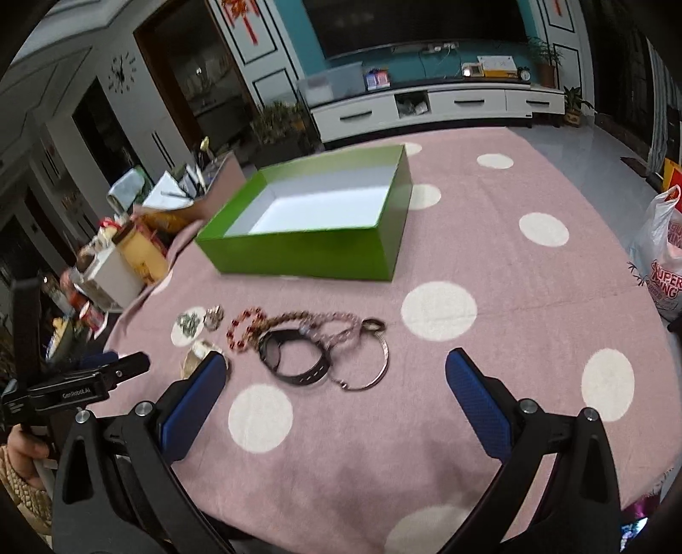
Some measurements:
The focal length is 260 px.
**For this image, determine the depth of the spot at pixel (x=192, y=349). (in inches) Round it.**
About 10 in.

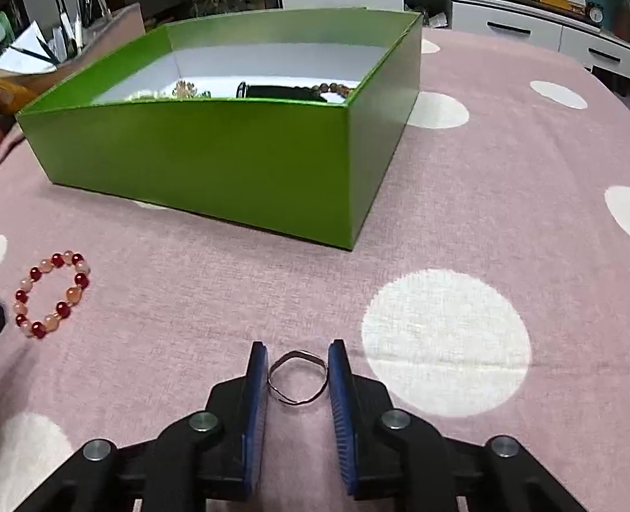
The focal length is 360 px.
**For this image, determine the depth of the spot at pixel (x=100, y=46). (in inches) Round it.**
About 15 in.

